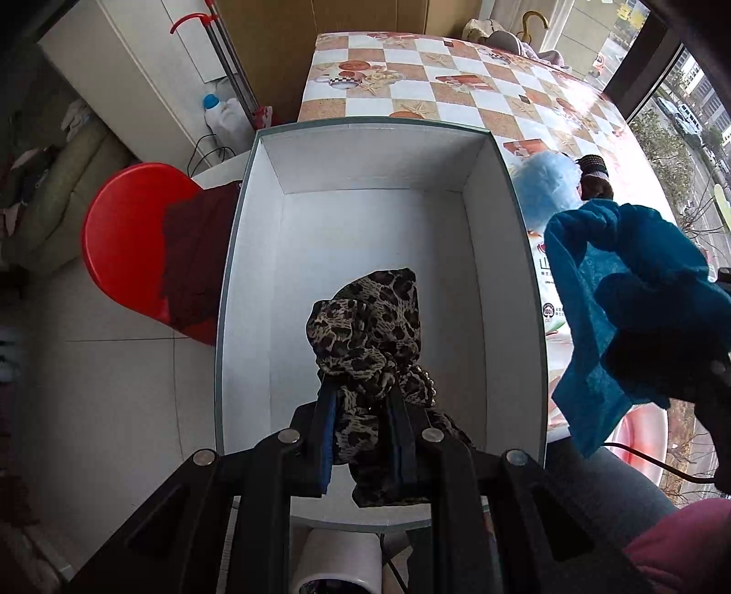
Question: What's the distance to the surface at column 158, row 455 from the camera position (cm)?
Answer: Roughly 79.6 cm.

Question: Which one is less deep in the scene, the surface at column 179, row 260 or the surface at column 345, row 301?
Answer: The nearer one is the surface at column 345, row 301.

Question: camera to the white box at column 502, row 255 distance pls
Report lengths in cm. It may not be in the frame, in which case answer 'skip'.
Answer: I'd estimate 20.2 cm.

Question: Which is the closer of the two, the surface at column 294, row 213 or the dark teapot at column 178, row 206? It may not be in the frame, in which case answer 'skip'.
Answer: skip

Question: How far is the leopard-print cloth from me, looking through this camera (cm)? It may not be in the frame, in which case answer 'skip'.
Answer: About 12.1 cm.

